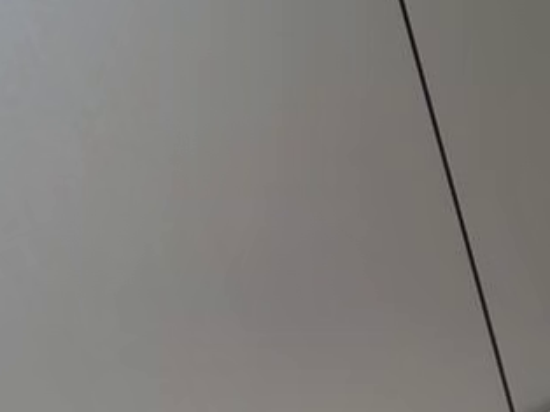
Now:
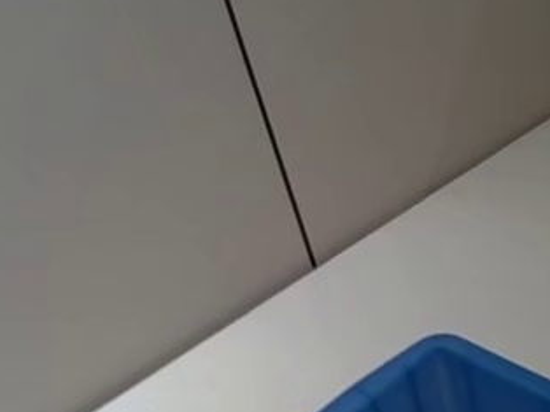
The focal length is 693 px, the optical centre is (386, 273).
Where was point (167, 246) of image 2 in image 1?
[393, 404]
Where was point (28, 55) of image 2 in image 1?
[305, 253]
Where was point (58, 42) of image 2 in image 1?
[327, 242]
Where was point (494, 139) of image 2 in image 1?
out of view
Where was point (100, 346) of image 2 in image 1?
out of view
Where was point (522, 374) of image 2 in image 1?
out of view
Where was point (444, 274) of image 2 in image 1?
out of view
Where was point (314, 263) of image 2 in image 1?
out of view
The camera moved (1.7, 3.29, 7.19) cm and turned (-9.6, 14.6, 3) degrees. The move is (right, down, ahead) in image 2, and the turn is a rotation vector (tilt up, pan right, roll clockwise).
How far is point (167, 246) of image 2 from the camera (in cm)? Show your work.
Match in image 1: (393, 404)
Lens distortion: small
Corrected for the turn = (393, 404) rotated by (9.6, -14.6, -3) degrees = (218, 292)
Disparity in x = 218 − 167 = 51 px
Pixels from centre = 218 − 386 = -168 px
Depth = (focal length × move right − pixels from centre × move ahead) / disparity = (693 × 1.7 − (-168) × 7.19) / 51 = (1178.1 − (-1207.92)) / 51 = 2386.02 / 51 = 46.8 cm
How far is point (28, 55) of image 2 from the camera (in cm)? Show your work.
Match in image 1: (305, 253)
Lens distortion: small
Corrected for the turn = (305, 253) rotated by (9.6, -14.6, -3) degrees = (108, 139)
Disparity in y = 139 − 55 = 84 px
Pixels from centre = 139 − 273 = -134 px
Depth = (focal length × move down − pixels from centre × move ahead) / disparity = (693 × 3.29 − (-134) × 7.19) / 84 = (2279.97 − (-963.46)) / 84 = 3243.43 / 84 = 38.6 cm
